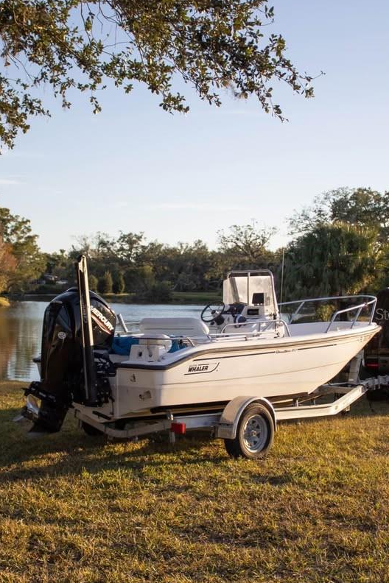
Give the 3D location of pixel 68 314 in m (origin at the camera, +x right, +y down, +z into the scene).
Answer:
(-1.23, 0.23, 6.84)

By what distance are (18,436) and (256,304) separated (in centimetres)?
336

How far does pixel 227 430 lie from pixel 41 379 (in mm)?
1933

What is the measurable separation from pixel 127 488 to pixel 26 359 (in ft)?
54.7

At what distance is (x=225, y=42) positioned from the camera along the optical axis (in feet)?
23.3

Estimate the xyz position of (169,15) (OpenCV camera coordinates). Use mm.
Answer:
(-242, -2728, 6957)

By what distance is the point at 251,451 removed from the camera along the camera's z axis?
273 inches

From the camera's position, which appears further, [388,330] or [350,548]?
[388,330]

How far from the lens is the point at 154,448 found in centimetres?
745

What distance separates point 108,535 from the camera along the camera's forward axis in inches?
182

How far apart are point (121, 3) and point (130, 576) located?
546 centimetres

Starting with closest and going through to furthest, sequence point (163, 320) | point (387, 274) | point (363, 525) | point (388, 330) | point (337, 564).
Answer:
1. point (337, 564)
2. point (363, 525)
3. point (163, 320)
4. point (388, 330)
5. point (387, 274)

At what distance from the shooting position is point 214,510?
203 inches

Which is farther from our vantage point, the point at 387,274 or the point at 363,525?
the point at 387,274

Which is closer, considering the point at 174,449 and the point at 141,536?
the point at 141,536

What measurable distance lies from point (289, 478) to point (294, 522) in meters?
1.22

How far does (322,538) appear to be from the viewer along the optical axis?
4531mm

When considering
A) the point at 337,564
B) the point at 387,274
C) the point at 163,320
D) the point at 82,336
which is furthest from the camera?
the point at 387,274

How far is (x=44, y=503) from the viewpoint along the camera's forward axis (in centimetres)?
532

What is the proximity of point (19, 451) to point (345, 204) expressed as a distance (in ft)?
185

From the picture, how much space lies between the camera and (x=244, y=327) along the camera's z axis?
8144 millimetres

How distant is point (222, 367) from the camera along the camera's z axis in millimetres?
7060

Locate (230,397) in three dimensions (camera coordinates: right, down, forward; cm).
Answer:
(38, 111, 724)
